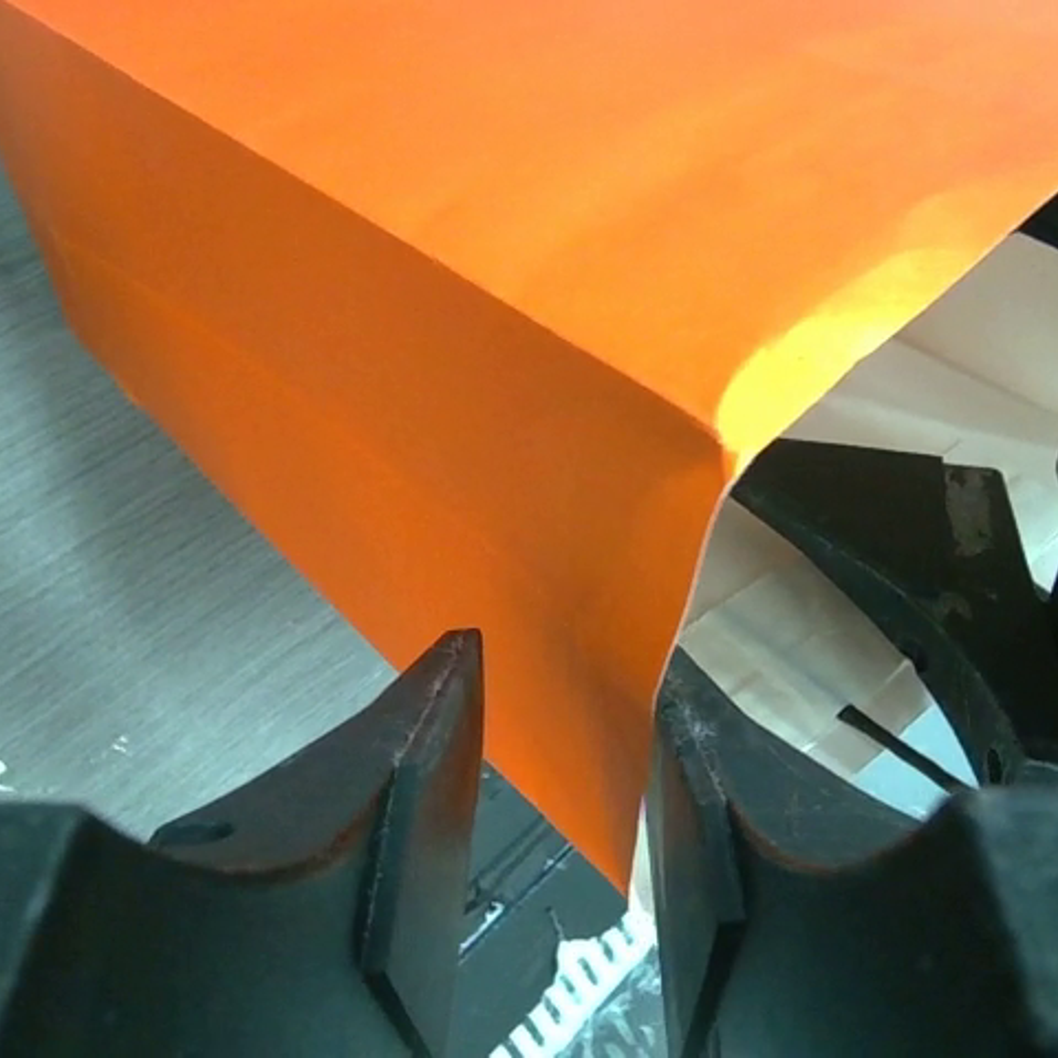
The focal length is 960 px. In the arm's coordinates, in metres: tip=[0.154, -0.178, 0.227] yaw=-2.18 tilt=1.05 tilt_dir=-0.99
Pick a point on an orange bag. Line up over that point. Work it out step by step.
Orange bag: at (486, 247)
Where the gripper would land: (557, 649)
Gap right in the picture ≈ -0.024 m
Gap up in the picture ≈ 0.052 m
Picture right, in the arm's axes = (cos(yaw), sin(yaw)) = (cos(-2.18), sin(-2.18)) = (-0.572, -0.820)
Picture up, in the arm's axes = (-sin(yaw), cos(yaw)) = (0.820, -0.572)
Move = gap right · picture right + gap up · picture up = -0.024 · (-0.572, -0.820) + 0.052 · (0.820, -0.572) = (0.056, -0.010) m
New position = tip + move = (0.154, -0.178) + (0.056, -0.010) = (0.210, -0.188) m
Distance to move = √(0.056² + (-0.010)²) = 0.057 m
Lined up to begin with (within 0.02 m)? 0.057 ≥ 0.02, so no
